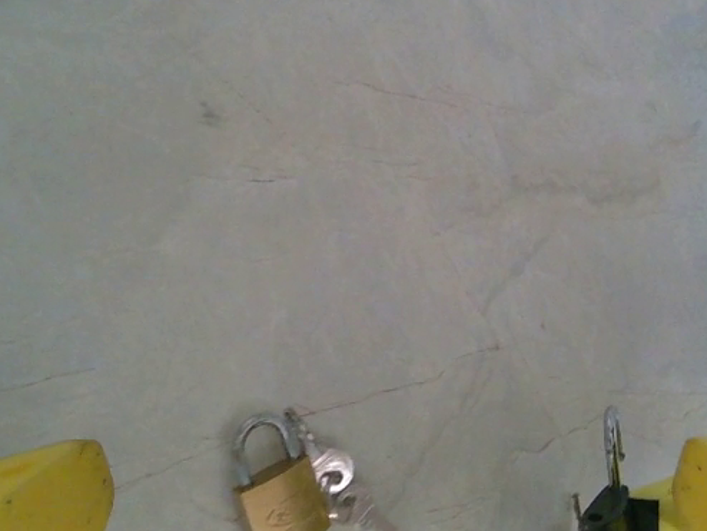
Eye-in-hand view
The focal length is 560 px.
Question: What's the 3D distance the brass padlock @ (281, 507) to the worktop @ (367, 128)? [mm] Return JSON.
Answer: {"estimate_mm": 141}

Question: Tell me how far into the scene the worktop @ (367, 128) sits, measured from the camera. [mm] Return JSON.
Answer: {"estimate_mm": 224}

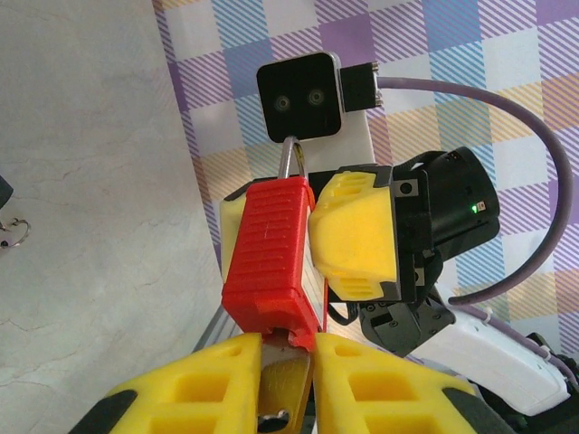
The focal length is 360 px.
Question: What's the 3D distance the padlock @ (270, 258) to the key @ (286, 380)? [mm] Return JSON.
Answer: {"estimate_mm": 30}

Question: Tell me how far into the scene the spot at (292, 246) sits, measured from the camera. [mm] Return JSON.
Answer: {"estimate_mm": 94}

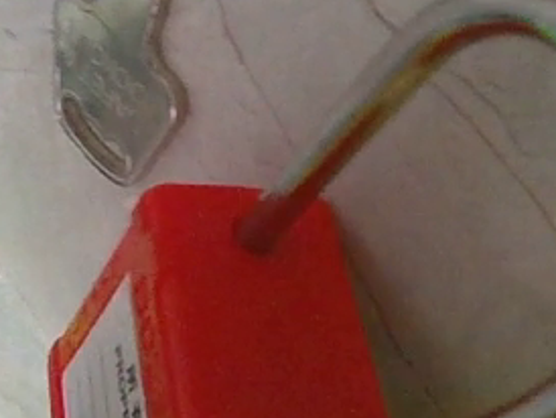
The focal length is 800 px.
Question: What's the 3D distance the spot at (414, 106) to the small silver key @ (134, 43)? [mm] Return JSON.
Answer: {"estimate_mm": 37}

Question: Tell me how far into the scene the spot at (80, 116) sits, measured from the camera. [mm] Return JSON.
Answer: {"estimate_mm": 110}

